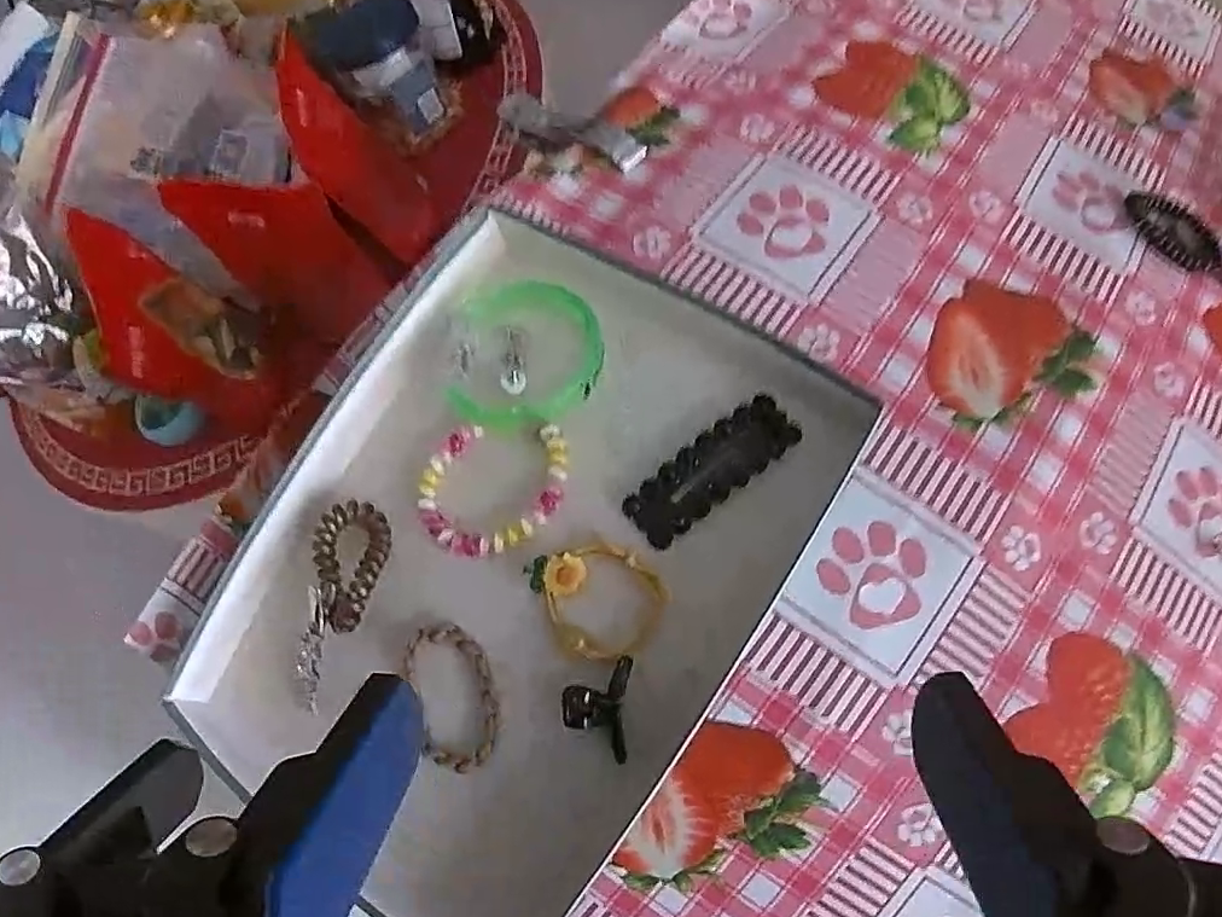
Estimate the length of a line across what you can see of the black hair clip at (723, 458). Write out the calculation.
True size ≈ 8.0 cm
Endpoints: (637, 527), (782, 412)
Size in the image = √((782 - 637)² + (527 - 412)²) = 185 px
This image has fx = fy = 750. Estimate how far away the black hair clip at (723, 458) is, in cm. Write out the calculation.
Depth = focal length · true size / size in the image = 750 · 8.0 / 185 = 32.4 cm
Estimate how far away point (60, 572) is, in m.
0.972
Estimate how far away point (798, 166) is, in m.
0.363
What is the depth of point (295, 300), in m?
0.516
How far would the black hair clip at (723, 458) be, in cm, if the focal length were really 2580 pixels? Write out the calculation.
Depth = focal length · true size / size in the image = 2580 · 8.0 / 185 = 111.6 cm
